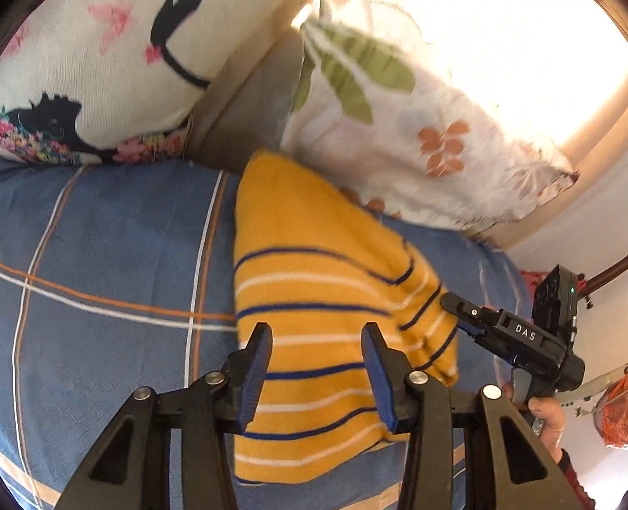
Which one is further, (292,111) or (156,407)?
(292,111)

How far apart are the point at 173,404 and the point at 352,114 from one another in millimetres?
243

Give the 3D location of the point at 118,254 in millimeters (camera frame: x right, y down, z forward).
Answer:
(-173, -2, 174)

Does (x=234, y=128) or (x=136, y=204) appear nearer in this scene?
(x=136, y=204)

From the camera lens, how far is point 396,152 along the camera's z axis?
239 mm

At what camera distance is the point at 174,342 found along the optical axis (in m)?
0.17

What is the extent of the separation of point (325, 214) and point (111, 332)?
21.5cm

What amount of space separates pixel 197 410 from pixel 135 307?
0.15 m

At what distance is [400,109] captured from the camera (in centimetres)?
19.0

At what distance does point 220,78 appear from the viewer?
185 millimetres

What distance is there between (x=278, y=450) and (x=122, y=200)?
0.26 m

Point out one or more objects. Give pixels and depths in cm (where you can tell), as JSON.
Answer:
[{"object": "white leaf-print pillow", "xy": [423, 129], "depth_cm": 20.7}, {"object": "yellow garment", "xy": [319, 298]}, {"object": "orange net bag", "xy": [625, 410]}, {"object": "blue bedsheet", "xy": [113, 253], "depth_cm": 17.2}]

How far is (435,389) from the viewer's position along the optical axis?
0.07 m

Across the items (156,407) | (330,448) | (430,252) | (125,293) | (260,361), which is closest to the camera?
(156,407)

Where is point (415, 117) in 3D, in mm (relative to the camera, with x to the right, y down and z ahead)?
(93, -129, 196)

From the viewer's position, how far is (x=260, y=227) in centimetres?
20.3

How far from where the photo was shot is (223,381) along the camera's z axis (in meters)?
0.07

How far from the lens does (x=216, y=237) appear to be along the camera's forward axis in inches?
8.82
